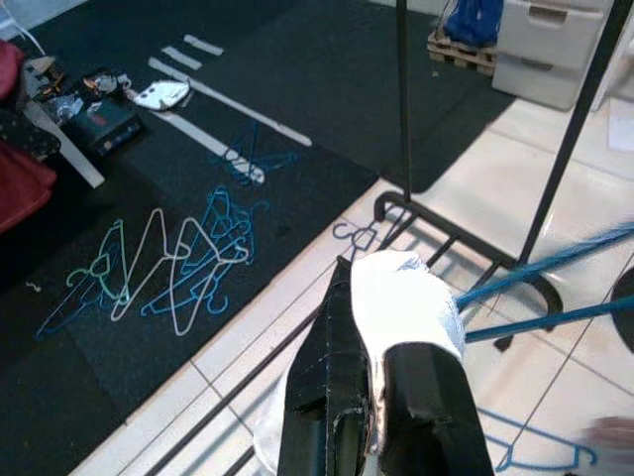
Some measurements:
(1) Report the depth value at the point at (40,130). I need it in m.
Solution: 0.930 meters
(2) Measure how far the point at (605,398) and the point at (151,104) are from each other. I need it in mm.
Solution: 1594 millimeters
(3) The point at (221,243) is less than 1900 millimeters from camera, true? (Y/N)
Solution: Y
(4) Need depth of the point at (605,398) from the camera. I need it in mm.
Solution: 735 millimeters
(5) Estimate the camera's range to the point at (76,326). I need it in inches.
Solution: 39.2 inches
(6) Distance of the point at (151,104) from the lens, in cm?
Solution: 150.0 centimeters
